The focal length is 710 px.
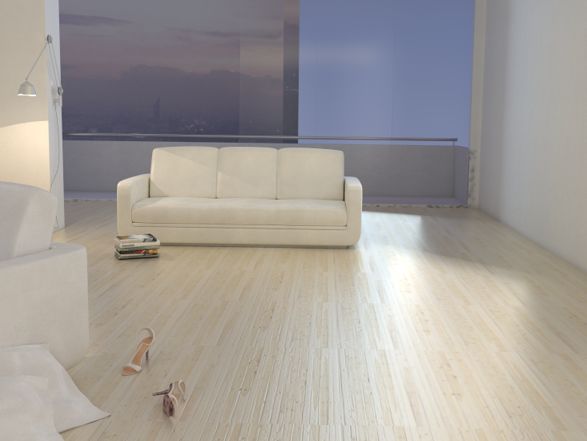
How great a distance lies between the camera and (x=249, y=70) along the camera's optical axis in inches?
362

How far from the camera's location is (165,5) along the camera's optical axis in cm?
1420

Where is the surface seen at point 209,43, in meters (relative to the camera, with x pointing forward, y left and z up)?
(14.91, 1.77, 3.72)

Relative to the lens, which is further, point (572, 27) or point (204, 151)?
point (204, 151)

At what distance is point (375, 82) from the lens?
914 centimetres

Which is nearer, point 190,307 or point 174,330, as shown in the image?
point 174,330

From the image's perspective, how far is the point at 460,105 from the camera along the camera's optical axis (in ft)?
30.0

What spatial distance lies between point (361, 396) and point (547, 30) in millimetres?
4680

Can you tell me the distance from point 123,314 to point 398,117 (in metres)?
5.88

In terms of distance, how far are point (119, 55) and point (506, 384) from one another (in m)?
12.1

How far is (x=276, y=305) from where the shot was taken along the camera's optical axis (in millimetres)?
4382

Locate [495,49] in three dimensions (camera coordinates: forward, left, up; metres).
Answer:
(8.38, -2.41, 2.04)

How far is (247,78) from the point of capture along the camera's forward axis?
30.2ft

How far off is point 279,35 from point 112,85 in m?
5.70

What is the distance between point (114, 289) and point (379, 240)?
2830 millimetres

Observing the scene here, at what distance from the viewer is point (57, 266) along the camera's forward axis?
289 centimetres

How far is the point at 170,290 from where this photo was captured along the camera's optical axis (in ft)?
15.5

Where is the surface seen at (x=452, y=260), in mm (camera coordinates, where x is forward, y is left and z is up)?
(5827, -1304, -325)

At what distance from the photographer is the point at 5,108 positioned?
268 inches

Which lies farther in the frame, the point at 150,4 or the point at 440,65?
the point at 150,4

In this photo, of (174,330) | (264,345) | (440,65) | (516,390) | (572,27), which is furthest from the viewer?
(440,65)

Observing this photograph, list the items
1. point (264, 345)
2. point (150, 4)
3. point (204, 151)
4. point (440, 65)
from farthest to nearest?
1. point (150, 4)
2. point (440, 65)
3. point (204, 151)
4. point (264, 345)

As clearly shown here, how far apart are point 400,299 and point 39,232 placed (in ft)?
7.82
